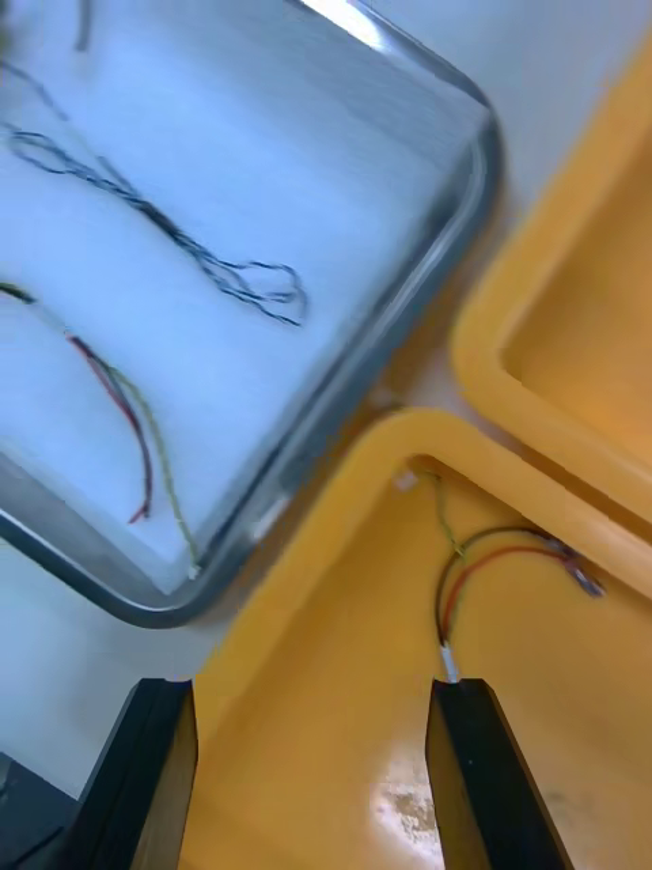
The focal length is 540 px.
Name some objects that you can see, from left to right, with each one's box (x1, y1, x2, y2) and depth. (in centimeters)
metal tray: [0, 5, 503, 628], 24.2 cm
twisted black wire bundle: [0, 60, 308, 326], 23.2 cm
red and black wire: [0, 281, 153, 523], 24.6 cm
yellow plastic tray: [182, 411, 652, 870], 26.4 cm
red and black wire: [435, 526, 604, 647], 23.8 cm
yellow plastic tray: [454, 35, 652, 541], 22.6 cm

